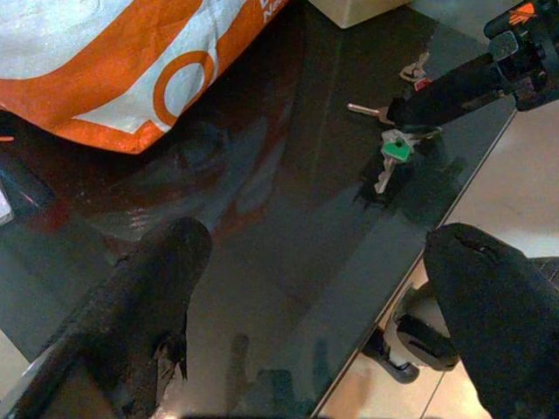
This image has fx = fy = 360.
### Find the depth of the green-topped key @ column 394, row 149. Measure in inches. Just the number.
10.6

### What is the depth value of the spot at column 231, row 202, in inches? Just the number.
9.9

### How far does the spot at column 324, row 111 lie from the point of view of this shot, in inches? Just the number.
11.2

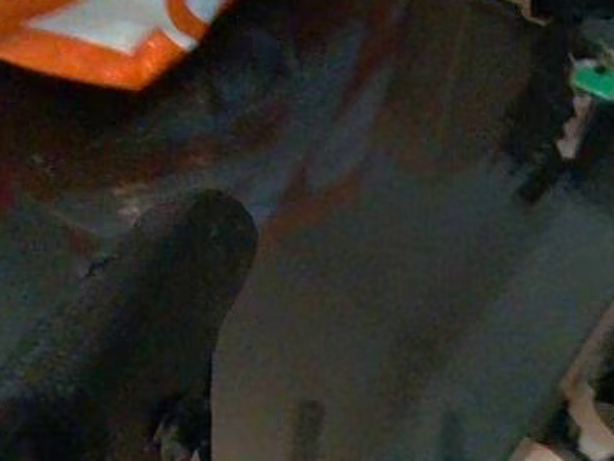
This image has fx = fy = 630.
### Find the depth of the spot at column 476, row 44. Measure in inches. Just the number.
10.3

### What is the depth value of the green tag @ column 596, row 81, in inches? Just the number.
9.9

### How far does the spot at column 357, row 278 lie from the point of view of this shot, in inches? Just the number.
9.2

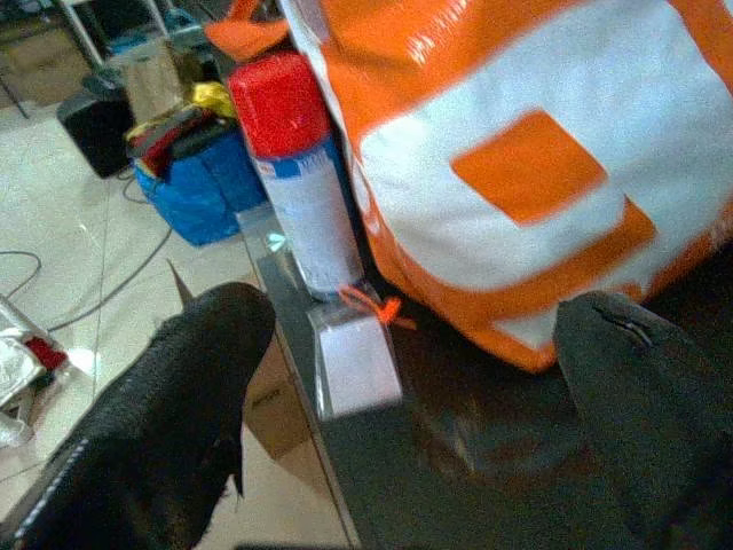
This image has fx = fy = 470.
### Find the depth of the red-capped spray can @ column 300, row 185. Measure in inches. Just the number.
13.0

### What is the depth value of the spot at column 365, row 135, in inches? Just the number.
10.0

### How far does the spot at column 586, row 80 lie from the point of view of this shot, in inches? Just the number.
8.0

